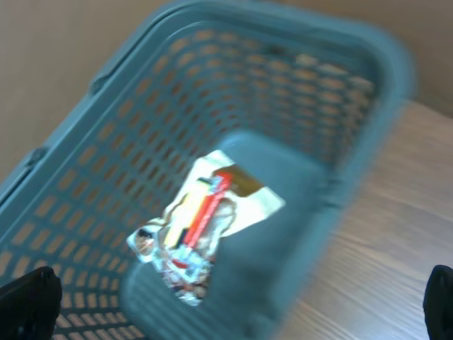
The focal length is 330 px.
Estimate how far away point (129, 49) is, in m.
0.375
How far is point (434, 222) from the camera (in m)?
0.472
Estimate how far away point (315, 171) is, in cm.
51.6
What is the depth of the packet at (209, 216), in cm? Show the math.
True size ≈ 20.5 cm
Opposite edges: (160, 274), (247, 173)
Apparent size = √((247 - 160)² + (274 - 173)²) = 133 px
Distance from the camera = focal length · true size / apparent size = 330 · 20.5 / 133 = 50.9 cm
